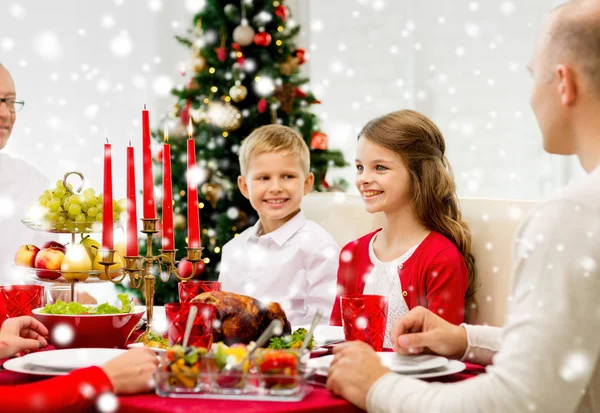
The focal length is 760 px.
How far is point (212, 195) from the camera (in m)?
4.172
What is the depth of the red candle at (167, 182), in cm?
172.0
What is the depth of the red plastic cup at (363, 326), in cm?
156.5
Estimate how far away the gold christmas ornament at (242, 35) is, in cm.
415.6
